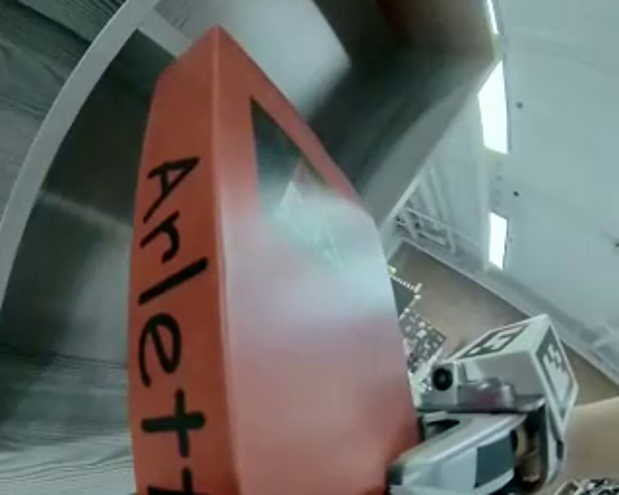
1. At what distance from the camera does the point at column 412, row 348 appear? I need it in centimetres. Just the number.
218.0
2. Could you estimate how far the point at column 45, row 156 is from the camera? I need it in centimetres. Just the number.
11.1
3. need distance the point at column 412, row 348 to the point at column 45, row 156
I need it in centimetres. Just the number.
242.0
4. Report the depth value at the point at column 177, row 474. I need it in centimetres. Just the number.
5.2
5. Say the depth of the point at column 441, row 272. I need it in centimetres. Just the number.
533.5
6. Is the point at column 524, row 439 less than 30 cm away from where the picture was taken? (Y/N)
Y.
